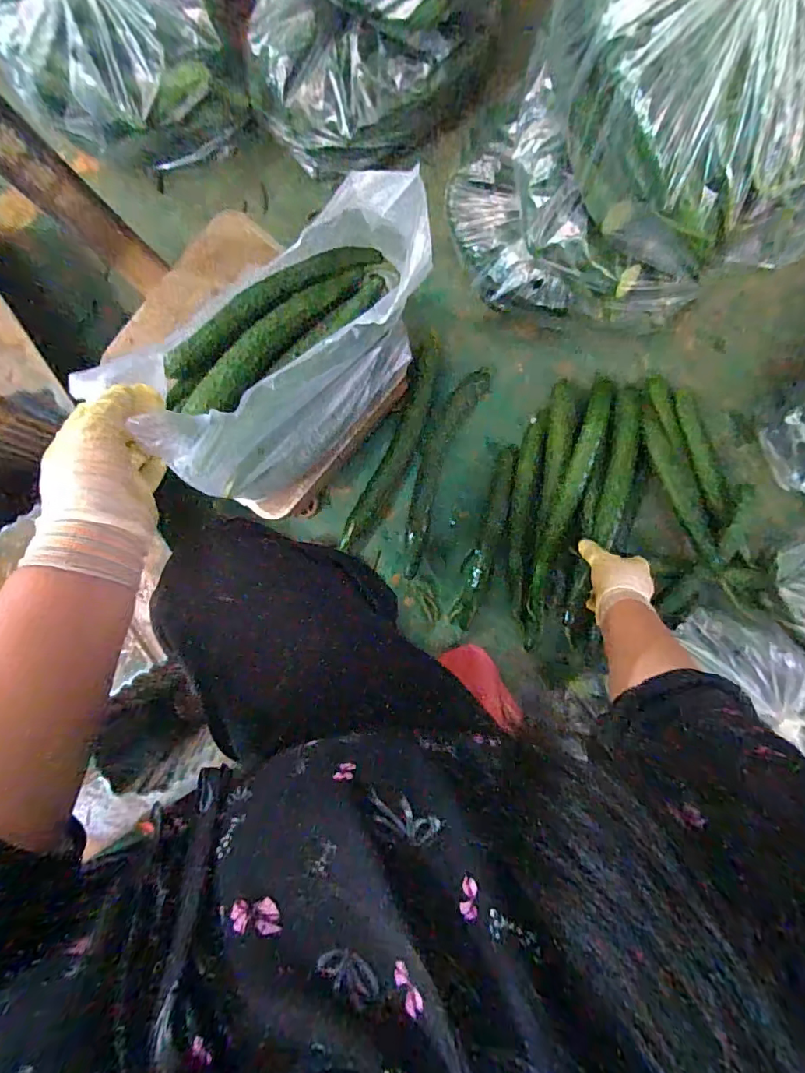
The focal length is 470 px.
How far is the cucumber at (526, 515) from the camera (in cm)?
70.6
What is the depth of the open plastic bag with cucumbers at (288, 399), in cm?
50.0
